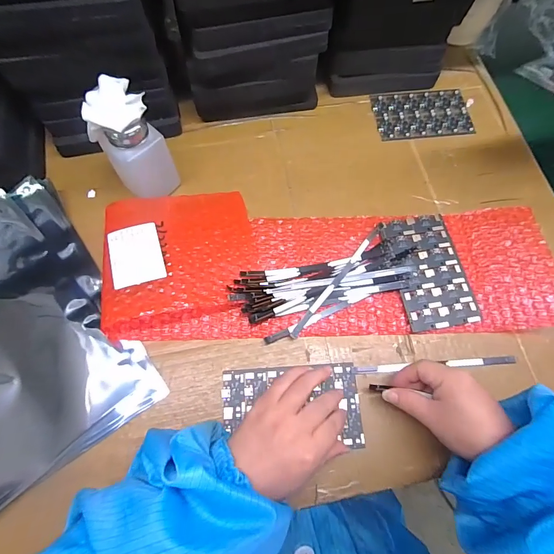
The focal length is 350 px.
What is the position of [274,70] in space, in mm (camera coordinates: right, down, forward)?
(-3, -243, 407)

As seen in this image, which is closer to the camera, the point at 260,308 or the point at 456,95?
the point at 260,308

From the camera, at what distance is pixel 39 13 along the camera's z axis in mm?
294

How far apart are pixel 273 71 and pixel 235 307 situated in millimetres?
280

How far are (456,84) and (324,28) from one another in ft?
0.80

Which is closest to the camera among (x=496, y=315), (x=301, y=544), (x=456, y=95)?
(x=301, y=544)

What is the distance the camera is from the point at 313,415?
0.970 feet

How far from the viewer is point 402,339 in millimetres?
366

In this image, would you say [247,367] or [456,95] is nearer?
[247,367]

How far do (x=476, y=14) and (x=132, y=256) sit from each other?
22.06 inches

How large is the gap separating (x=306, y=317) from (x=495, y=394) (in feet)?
0.67

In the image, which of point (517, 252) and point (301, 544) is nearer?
point (301, 544)

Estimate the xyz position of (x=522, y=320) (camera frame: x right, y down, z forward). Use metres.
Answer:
(0.258, 0.045, 0.362)

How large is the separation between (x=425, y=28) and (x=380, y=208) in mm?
225

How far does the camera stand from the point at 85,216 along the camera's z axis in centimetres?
40.7

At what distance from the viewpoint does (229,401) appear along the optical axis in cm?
34.0

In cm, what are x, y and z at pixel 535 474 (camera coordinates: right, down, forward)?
(17.2, 13.2, 23.1)

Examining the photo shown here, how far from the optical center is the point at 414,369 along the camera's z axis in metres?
0.32

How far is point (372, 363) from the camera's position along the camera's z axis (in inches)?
14.09

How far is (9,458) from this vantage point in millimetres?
315

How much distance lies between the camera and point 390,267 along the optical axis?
385 millimetres

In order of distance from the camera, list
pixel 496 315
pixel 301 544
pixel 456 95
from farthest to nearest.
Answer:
pixel 456 95 > pixel 496 315 > pixel 301 544

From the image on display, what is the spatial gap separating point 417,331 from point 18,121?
516 millimetres
